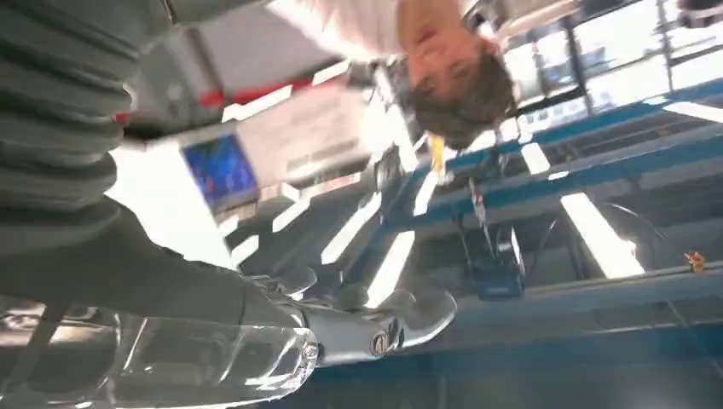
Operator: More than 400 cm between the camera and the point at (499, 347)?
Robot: no
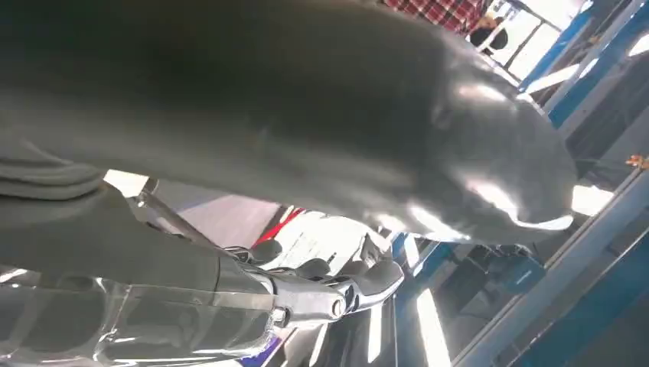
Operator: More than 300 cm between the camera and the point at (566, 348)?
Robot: no
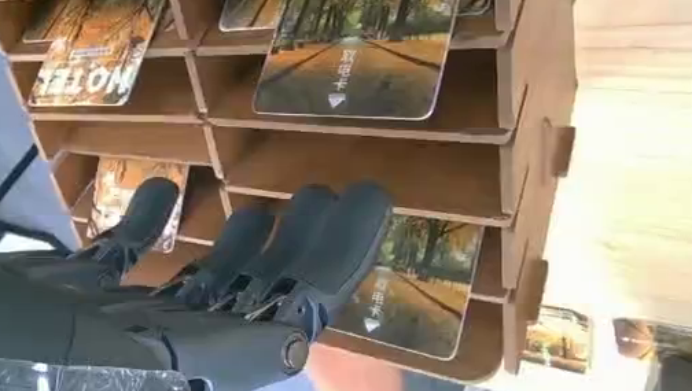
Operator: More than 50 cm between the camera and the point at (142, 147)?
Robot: no
